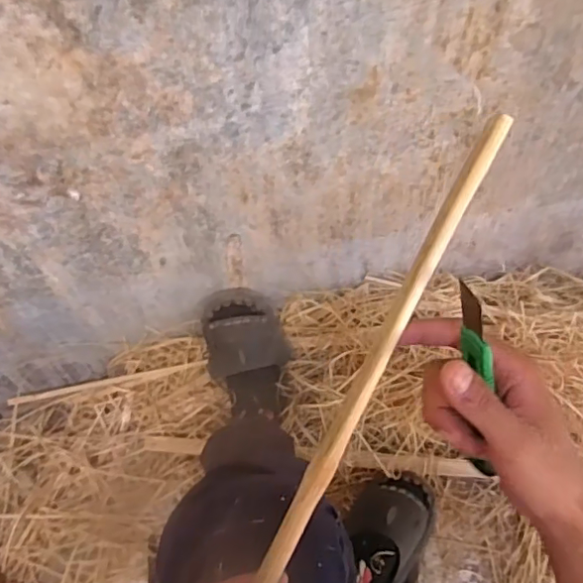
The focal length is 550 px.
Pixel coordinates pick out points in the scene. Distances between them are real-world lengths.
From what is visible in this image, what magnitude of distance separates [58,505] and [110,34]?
0.794 meters

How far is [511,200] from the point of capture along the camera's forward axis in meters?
0.881

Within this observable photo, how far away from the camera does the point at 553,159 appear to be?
830 millimetres

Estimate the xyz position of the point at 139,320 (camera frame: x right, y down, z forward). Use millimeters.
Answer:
(-254, 49, 929)

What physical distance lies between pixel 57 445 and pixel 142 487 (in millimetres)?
173

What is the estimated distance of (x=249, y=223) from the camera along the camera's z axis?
32.30 inches

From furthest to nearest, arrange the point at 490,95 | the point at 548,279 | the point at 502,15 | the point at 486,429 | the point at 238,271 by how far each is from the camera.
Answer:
the point at 548,279
the point at 238,271
the point at 490,95
the point at 502,15
the point at 486,429

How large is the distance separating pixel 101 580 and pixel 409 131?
86.0 centimetres

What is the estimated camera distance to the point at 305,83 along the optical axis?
0.652m

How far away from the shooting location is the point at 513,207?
2.943 ft

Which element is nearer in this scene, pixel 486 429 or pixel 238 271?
pixel 486 429

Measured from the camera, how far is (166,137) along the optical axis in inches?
26.42

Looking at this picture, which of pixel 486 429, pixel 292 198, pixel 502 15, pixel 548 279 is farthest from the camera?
pixel 548 279

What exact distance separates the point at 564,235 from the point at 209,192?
0.654m

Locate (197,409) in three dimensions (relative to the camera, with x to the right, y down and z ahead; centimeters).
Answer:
(-17.7, 22.5, 104.8)

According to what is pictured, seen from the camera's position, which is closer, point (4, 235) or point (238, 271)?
point (4, 235)

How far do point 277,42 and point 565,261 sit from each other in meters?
0.747

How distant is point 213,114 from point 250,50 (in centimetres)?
8.9

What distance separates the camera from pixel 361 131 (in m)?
0.734

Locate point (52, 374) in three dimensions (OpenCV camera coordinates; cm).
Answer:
(-43.8, 15.2, 101.8)

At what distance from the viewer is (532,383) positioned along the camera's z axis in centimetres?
34.0

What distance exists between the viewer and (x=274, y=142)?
710 mm

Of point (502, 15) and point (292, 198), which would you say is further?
point (292, 198)
